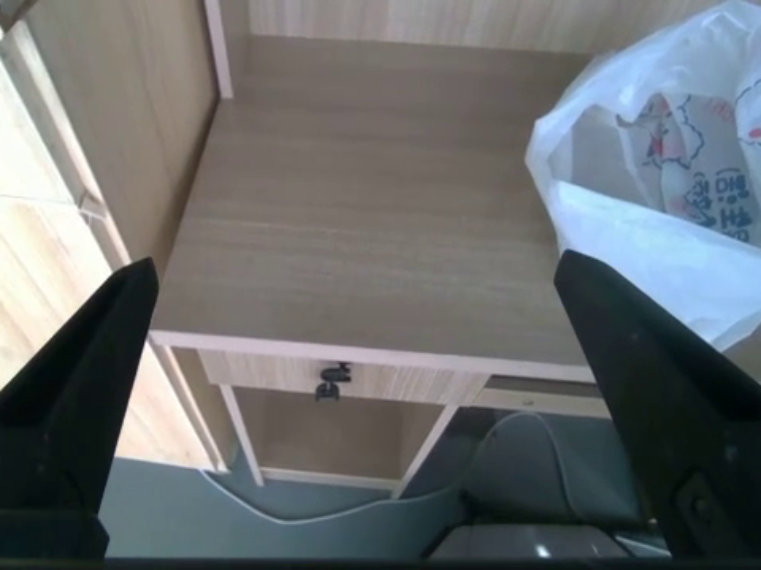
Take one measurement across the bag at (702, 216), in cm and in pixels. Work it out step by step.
Physical size ≈ 27.6 cm
Endpoints: (636, 44), (749, 335)
Size in the image = √((749 − 636)² + (335 − 44)²) = 312 px
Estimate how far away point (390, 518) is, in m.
1.039
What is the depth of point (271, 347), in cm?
46.4
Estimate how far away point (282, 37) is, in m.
0.715
